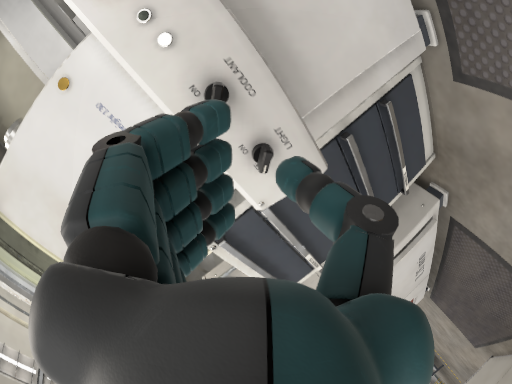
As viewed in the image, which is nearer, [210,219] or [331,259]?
[331,259]

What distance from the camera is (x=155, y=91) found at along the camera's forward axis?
0.21 meters

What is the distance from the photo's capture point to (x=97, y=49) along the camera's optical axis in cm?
25.5

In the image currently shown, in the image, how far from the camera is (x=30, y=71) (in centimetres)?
44.5

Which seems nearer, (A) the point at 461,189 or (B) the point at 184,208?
(B) the point at 184,208

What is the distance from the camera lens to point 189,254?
5.96 inches

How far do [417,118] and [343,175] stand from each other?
35.7 centimetres

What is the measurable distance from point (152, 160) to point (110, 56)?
12.33 inches

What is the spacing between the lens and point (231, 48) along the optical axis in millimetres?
202

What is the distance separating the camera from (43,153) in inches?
11.37

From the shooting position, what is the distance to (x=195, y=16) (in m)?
0.17

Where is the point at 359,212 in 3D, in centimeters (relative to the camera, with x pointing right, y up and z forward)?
(5.4, -1.1, 11.4)

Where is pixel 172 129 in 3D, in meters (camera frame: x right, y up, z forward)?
(-0.040, 0.030, 0.104)

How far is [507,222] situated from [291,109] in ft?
3.22

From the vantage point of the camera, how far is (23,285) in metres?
0.28

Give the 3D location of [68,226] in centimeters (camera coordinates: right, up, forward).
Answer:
(-5.0, -0.9, 4.8)

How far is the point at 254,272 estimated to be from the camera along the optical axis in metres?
0.69

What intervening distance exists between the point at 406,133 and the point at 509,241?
2.232 feet

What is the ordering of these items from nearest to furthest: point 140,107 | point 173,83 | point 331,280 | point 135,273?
point 135,273 < point 331,280 < point 173,83 < point 140,107

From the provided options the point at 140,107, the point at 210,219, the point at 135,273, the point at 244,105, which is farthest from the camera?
the point at 140,107

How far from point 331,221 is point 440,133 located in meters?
0.88

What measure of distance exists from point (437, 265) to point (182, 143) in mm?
1976

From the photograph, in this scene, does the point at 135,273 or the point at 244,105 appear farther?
the point at 244,105
